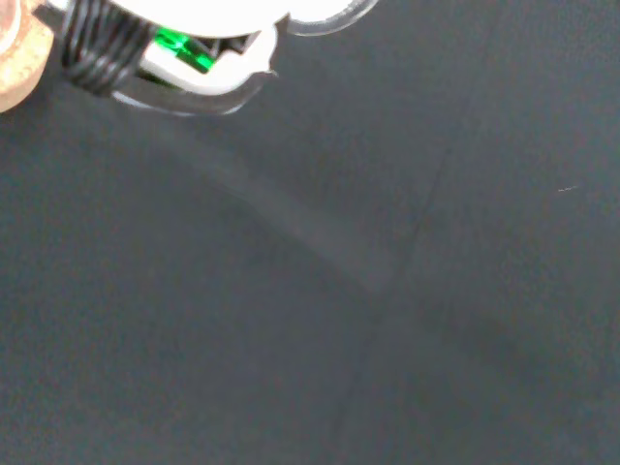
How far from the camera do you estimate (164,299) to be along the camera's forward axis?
305 mm

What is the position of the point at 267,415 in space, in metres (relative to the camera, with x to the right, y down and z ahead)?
(-0.025, 0.100, 0.325)

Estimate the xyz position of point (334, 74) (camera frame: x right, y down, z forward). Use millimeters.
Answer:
(14, -104, 387)

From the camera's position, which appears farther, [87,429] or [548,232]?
[548,232]

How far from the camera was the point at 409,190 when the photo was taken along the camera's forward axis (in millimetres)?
405

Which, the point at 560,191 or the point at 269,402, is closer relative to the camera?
the point at 269,402

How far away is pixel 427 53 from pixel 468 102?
0.160 feet

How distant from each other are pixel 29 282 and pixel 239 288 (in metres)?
0.10

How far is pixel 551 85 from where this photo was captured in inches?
19.95

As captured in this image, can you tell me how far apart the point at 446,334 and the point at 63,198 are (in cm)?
25.4

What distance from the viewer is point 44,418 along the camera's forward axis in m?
0.27

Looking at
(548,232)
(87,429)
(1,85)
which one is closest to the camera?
(1,85)

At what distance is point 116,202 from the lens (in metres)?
0.30

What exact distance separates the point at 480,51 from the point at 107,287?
1.103 feet

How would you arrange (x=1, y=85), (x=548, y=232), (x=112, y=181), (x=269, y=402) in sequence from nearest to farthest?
(x=1, y=85) → (x=112, y=181) → (x=269, y=402) → (x=548, y=232)

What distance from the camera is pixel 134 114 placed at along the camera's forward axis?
31.3 centimetres

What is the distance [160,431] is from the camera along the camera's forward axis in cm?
29.4

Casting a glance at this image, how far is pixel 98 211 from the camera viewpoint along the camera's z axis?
29.6 cm

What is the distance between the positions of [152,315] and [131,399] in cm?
4.2

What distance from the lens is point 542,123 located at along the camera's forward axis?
492mm

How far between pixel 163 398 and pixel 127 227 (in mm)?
88

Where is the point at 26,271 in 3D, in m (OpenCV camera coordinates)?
(-0.132, 0.018, 0.275)

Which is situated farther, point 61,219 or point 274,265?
point 274,265
